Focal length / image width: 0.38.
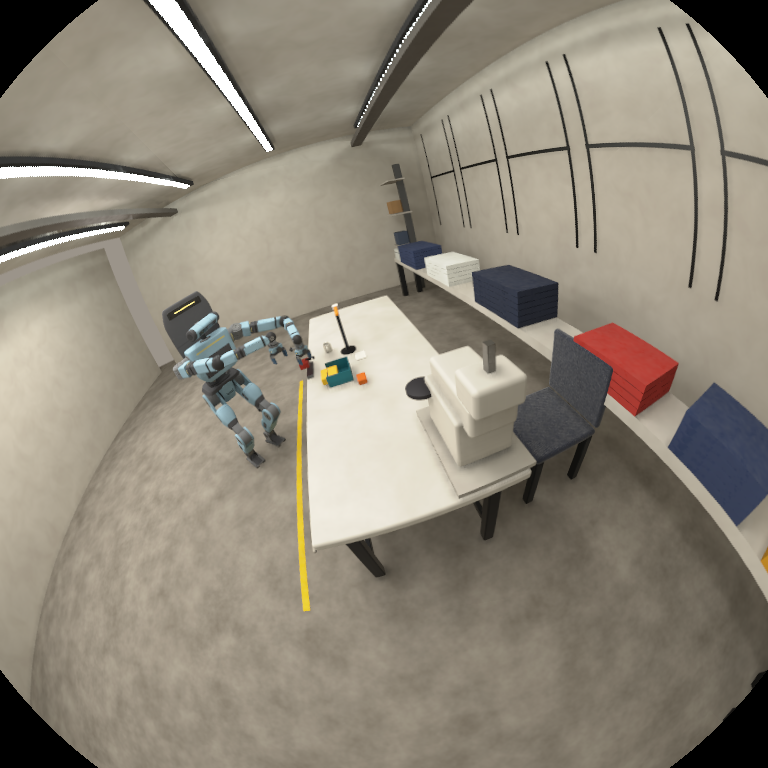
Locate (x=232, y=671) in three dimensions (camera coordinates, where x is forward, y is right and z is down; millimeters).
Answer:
(979, -959, 1819)

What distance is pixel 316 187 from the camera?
473.4 cm

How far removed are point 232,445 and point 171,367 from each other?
4.914m

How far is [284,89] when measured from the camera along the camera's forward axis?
1.800 metres

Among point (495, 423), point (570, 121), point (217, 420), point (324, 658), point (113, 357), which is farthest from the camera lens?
point (113, 357)

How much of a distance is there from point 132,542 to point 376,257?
6386 millimetres

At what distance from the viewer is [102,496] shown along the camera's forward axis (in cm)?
249.7

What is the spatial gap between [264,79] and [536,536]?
14.435 ft

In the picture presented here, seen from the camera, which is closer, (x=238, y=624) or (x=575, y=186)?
(x=238, y=624)

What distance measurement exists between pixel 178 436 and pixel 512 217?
5.395 meters

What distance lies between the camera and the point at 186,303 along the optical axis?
6.011ft

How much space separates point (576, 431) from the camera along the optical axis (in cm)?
144.0

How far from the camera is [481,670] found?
0.894 metres

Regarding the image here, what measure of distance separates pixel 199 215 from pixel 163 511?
5490mm

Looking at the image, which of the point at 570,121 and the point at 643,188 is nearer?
the point at 643,188

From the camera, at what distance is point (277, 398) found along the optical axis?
3.467 meters

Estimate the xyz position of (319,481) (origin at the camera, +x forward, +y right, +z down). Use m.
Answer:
(1.271, -0.301, 0.454)

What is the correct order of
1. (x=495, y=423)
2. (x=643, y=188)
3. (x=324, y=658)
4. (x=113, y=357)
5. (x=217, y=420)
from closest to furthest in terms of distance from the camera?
(x=495, y=423), (x=324, y=658), (x=643, y=188), (x=217, y=420), (x=113, y=357)

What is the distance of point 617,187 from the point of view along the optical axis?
1422mm

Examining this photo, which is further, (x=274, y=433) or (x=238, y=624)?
(x=274, y=433)

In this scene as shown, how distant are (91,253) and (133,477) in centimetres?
517.3

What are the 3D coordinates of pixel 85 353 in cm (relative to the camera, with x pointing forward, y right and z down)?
(335.4, -568.3, -58.1)

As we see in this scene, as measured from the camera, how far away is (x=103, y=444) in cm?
342.1
